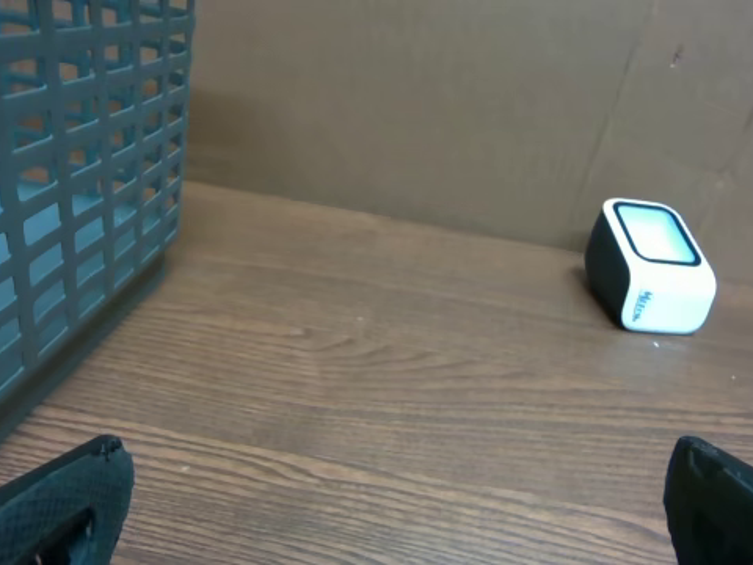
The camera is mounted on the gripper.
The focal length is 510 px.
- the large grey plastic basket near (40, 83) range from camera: 9 inches.
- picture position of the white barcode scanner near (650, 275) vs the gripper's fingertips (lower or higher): Higher.
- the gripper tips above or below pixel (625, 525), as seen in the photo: Above.
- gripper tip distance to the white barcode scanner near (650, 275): 17 inches.
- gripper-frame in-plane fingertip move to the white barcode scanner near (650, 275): 9 inches right; 5 inches down.
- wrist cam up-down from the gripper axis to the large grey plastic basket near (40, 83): 2 inches up.
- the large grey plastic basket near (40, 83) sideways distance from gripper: 6 inches left.
